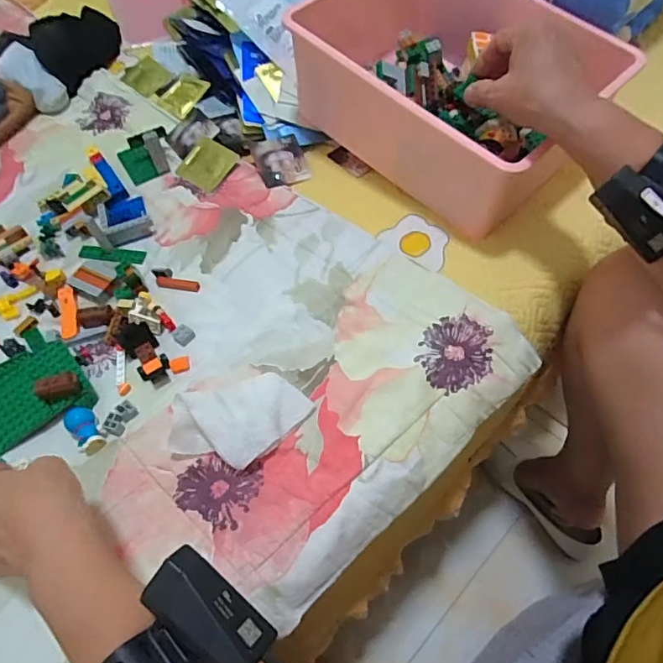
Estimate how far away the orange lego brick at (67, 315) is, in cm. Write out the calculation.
Opposite edges: (65, 284), (71, 339)
Real size ≈ 5.9 cm
Size in pixels = √((71 - 65)² + (339 - 284)²) = 55 px
Focal length ≈ 500 px
Distance = focal length · real size / size in pixels = 500 · 5.9 / 55 = 53.6 cm
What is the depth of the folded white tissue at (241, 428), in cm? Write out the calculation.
Opposite edges: (169, 440), (314, 406)
Real size ≈ 12.8 cm
Size in pixels = √((314 - 169)² + (440 - 406)²) = 149 px
Distance = focal length · real size / size in pixels = 500 · 12.8 / 149 = 43.0 cm
